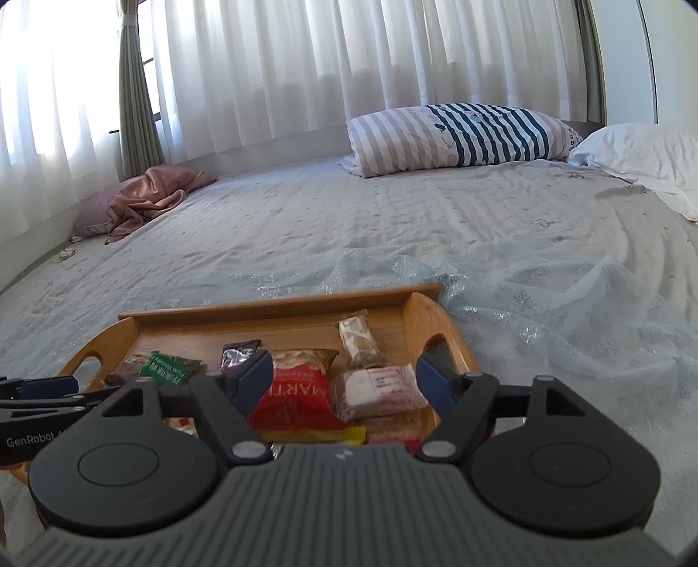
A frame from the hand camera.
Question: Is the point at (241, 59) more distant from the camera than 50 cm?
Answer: yes

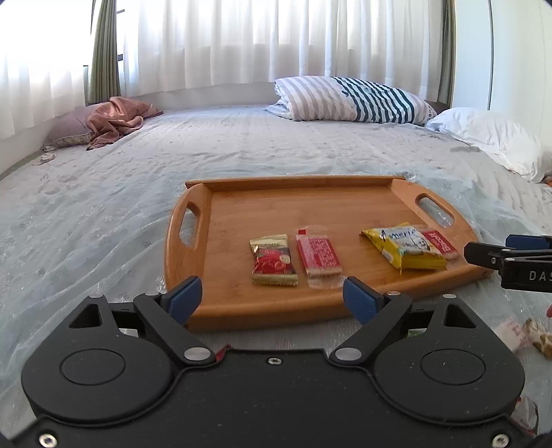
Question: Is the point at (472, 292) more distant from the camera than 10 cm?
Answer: yes

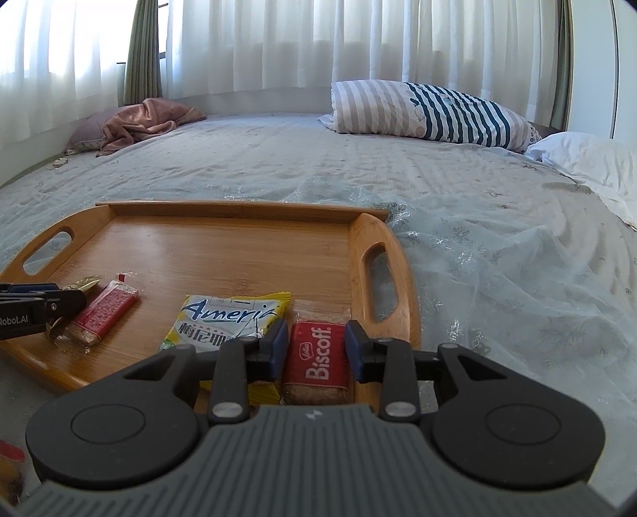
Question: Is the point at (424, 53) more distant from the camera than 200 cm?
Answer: no

